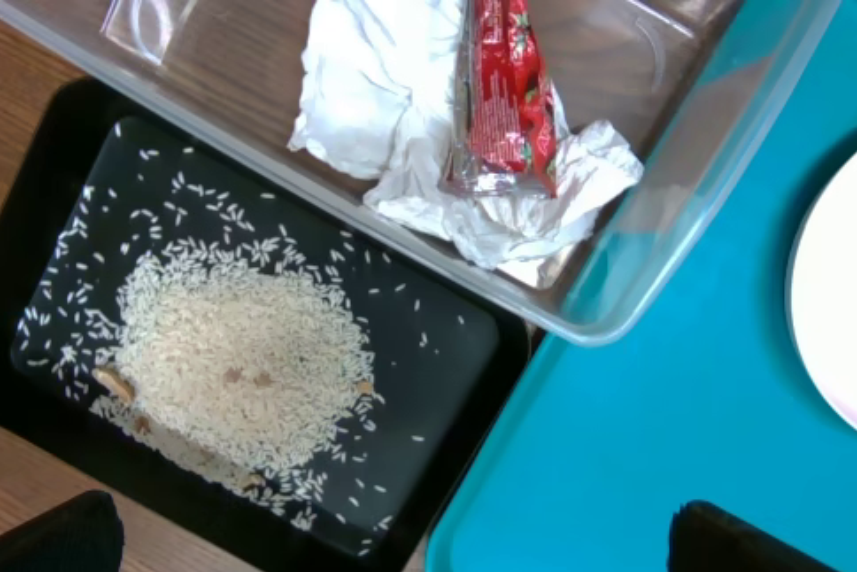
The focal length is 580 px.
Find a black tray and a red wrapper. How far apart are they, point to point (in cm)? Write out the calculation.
Black tray: pixel (323, 569), depth ≈ 33.2 cm
Red wrapper: pixel (505, 147), depth ≈ 25.7 cm
Gap in the image plane ≈ 23.9 cm
Depth gap = 33.2 − 25.7 = 7.5 cm
Distance = √(gap in the image plane² + depth gap²) = √(23.9² + 7.5²) = 25.0 cm
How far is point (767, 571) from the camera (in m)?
0.072
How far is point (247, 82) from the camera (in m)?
0.307
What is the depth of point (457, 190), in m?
0.270
